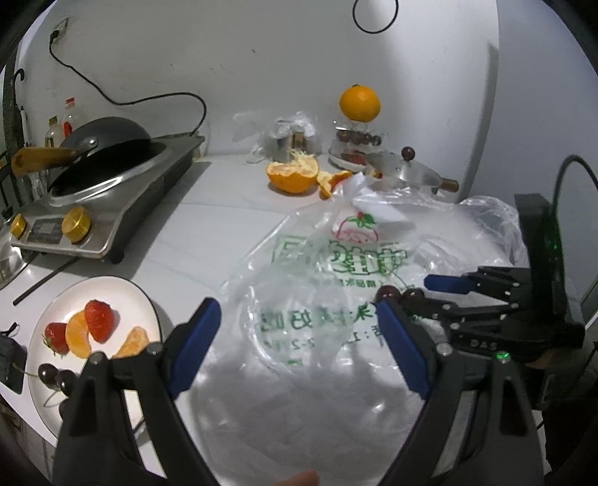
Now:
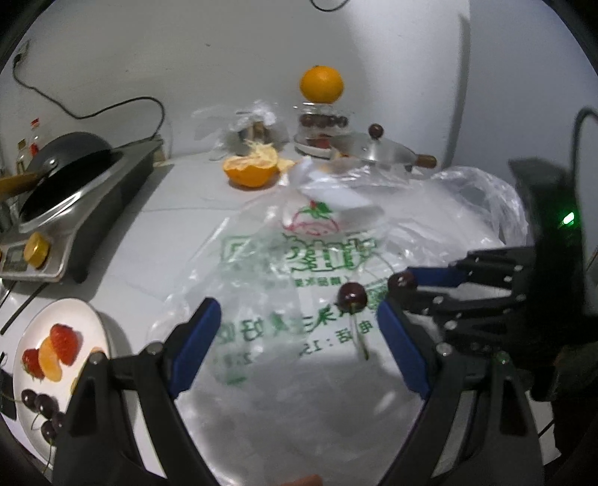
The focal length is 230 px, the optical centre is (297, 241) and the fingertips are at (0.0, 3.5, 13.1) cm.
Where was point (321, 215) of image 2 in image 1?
[366, 225]
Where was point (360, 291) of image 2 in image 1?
[395, 292]
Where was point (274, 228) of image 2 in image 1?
[326, 232]
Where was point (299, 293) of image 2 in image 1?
[345, 291]
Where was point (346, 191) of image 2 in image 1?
[389, 207]
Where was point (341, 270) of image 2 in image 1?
[375, 274]
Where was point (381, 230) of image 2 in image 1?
[411, 243]
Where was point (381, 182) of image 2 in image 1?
[420, 202]
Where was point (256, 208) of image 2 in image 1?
[312, 213]
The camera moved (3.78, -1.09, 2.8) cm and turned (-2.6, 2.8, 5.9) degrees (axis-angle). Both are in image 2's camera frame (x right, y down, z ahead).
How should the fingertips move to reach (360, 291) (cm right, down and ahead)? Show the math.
Match in image 1: (395, 292)
Lens distortion: too large to triangulate
Estimated depth ≈ 19.4 cm
Right of the camera ≈ 5.6 cm
Down from the camera ≈ 4.4 cm
Offset = (right, down, depth) - fingertips = (5.6, 4.4, 19.4) - (0.0, 3.5, 13.1) = (5.6, 0.9, 6.3) cm
Between the fingers? no
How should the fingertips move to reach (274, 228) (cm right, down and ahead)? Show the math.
Match in image 1: (326, 232)
Lens distortion: small
Without the rotation = (326, 232) rotated by (2.6, -2.8, -5.9) degrees = (313, 219)
Disparity in x = 313 - 274 = 39 px
Pixels from centre = 313 - 297 = 16 px
Depth = (focal length × move right - pixels from centre × move ahead) / disparity = (230 × 3.78 - 16 × 2.8) / 39 = (869.4 - 44.8) / 39 = 824.6 / 39 = 21.1 cm
Right of the camera = (x - centre x) × depth / focal length = (274 - 297) × 21.1 / 230 = -2.1 cm
Down from the camera = (y - centre y) × depth / focal length = (228 - 241) × 21.1 / 230 = -1.2 cm
Offset = (right, down, depth) - fingertips = (-2.1, -1.2, 21.1) - (0.0, 3.5, 13.1) = (-2.1, -4.7, 8.0) cm
Between the fingers? no
